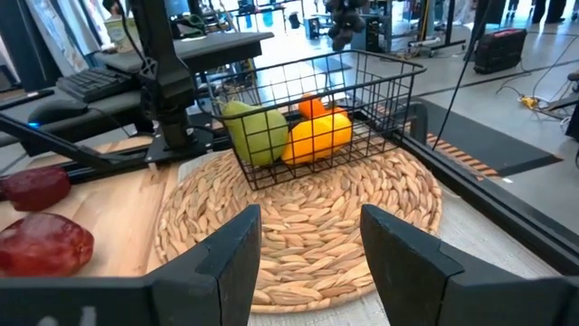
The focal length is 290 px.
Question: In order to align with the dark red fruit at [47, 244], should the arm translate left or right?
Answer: Left.

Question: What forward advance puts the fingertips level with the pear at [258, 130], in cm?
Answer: 25.9 cm.

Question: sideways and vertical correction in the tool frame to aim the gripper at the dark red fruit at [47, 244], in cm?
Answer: Left: 26.1 cm, then down: 12.8 cm.

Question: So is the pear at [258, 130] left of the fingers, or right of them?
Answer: Left.

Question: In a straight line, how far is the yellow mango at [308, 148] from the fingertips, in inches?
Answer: 11.6 in.

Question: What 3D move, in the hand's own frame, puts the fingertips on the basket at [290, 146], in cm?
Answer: Left: 0.7 cm, then down: 6.0 cm, then forward: 28.4 cm.

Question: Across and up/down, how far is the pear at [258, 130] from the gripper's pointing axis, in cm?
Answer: Left: 4.7 cm, then down: 3.3 cm.

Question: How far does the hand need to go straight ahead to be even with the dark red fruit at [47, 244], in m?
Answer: 0.158 m.

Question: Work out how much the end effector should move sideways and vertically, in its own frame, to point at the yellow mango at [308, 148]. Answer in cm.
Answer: Right: 1.8 cm, then down: 6.4 cm.

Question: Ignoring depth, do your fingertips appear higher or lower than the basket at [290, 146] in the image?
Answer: Lower.

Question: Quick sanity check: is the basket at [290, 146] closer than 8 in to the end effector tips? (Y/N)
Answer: N.

